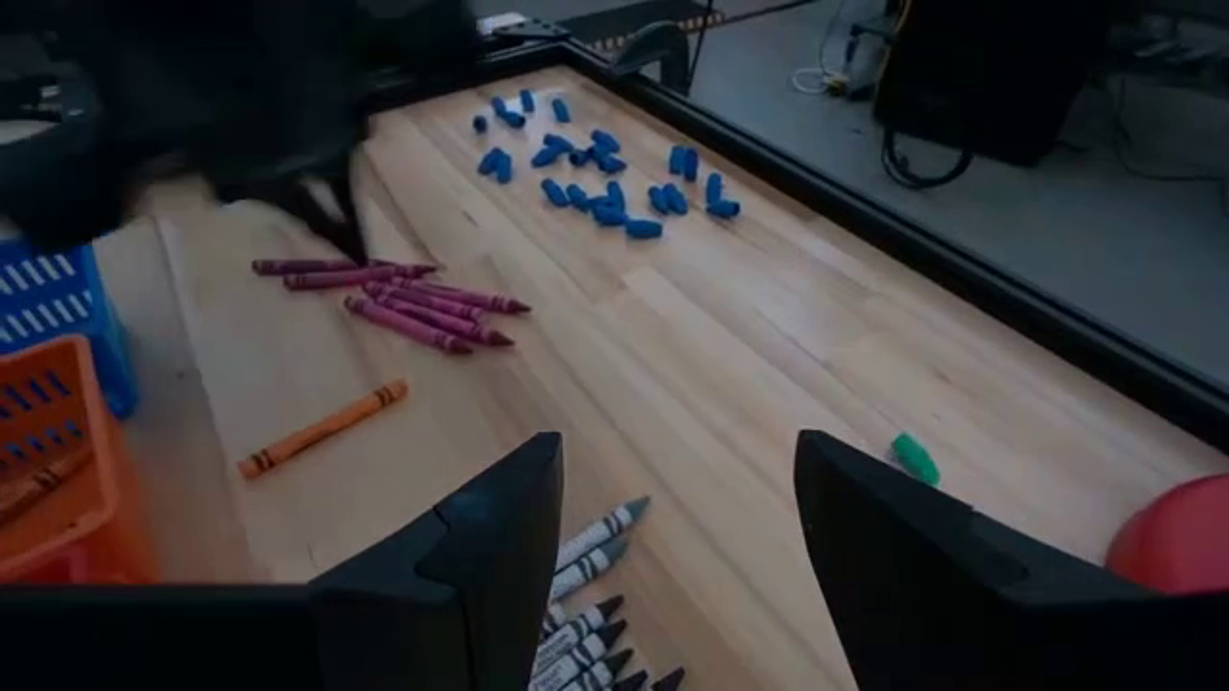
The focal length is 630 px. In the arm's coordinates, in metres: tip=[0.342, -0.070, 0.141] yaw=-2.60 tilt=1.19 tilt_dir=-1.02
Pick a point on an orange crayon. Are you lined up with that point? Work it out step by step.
Orange crayon: pixel (323, 430)
Where the gripper would land if it went straight down: below the image
Offset right in the image ≈ -0.159 m
Offset up in the image ≈ 0.127 m
Image right, in the arm's axes = (cos(yaw), sin(yaw)) = (cos(-2.60), sin(-2.60)) = (-0.857, -0.516)
Image up, in the arm's axes = (-sin(yaw), cos(yaw)) = (0.516, -0.857)
Move = offset right × image right + offset up × image up = -0.159 × (-0.857, -0.516) + 0.127 × (0.516, -0.857) = (0.202, -0.027) m
Goal = tip + move = (0.342, -0.070) + (0.202, -0.027) = (0.544, -0.097) m
Distance to move = √(0.202² + (-0.027)²) = 0.204 m
Lined up (within 0.02 m)? 0.204 ≥ 0.02, so no
